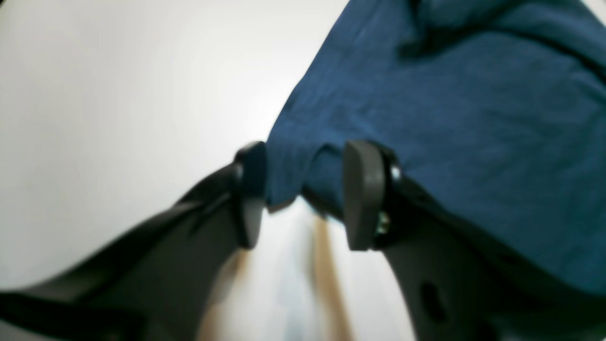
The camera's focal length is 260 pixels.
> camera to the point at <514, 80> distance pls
21 cm
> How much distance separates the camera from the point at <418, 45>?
21 cm
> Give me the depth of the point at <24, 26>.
18 cm
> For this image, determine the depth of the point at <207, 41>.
19 cm
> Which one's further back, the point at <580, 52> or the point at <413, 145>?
the point at <580, 52>
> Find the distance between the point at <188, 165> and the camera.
16 cm
